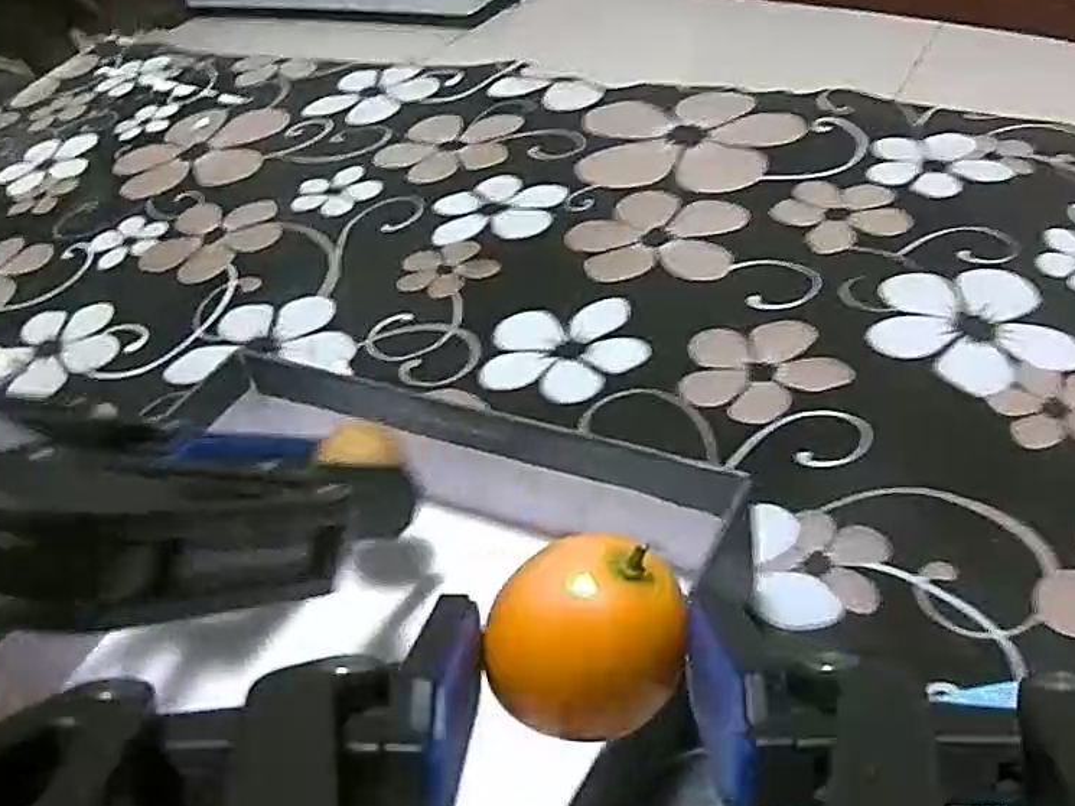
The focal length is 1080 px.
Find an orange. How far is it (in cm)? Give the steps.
Position in the image: (586, 631)
Endpoints: (574, 740), (595, 534)
Size in the image = √((595 − 574)² + (740 − 534)²) = 207 px
Real size ≈ 2.7 cm
Depth = focal length × real size / size in the image = 1080 × 2.7 / 207 = 14.1 cm
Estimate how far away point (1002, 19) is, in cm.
158.1
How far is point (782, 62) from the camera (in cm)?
160.2
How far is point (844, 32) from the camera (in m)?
1.66
